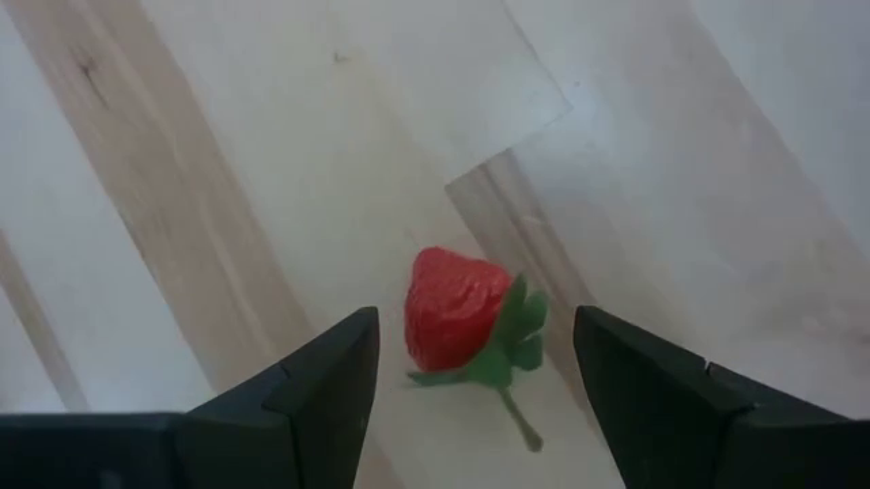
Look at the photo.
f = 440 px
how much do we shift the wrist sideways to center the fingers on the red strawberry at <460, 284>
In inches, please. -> 0.2 inches to the left
